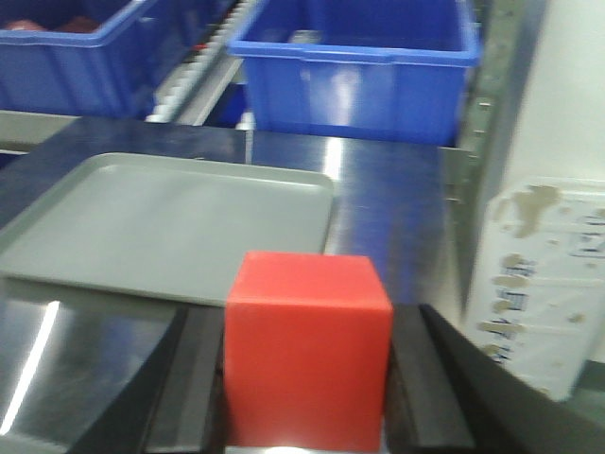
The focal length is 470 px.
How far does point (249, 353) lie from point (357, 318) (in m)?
0.023

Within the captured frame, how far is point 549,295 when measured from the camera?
3.661 feet

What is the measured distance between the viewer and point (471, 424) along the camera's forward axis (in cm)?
8.0

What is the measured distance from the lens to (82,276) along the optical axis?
1.583ft

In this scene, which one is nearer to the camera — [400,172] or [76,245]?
[76,245]

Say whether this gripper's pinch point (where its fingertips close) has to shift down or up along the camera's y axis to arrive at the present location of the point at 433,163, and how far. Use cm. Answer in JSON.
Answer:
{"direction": "up", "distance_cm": 9.6}

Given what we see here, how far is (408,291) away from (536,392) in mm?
390

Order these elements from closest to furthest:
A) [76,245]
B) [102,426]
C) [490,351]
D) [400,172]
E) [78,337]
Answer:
[102,426]
[78,337]
[76,245]
[400,172]
[490,351]

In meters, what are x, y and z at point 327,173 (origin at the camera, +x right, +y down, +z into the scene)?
(0.036, -0.050, 0.648)

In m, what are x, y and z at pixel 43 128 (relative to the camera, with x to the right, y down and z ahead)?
(-0.434, -0.138, 0.804)

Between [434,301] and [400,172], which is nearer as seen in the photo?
[434,301]

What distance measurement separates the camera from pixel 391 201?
1.934ft

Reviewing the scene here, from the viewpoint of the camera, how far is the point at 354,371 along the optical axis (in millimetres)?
99

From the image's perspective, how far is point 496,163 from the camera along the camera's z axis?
1.007 meters

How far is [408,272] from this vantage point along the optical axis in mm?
484

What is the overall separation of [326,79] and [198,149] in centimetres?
21.9

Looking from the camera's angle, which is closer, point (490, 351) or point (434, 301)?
point (434, 301)

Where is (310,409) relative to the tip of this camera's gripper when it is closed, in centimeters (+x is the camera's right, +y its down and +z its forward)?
(0.2, 1.3, -1.9)

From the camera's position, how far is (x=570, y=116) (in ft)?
2.923

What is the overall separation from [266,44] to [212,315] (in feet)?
2.086

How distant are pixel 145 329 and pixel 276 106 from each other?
1.431ft

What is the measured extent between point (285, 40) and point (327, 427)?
3.136 feet

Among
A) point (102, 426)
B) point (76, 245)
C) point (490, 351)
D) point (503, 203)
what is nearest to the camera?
point (102, 426)

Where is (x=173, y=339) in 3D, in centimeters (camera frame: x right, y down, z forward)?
(-2.7, 2.7, 10.0)

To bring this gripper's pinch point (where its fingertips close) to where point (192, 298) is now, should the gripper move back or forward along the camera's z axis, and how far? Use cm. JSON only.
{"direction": "forward", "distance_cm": 33.0}

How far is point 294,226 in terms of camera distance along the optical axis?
0.543 m

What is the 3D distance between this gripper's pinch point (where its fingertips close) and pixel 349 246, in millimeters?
405
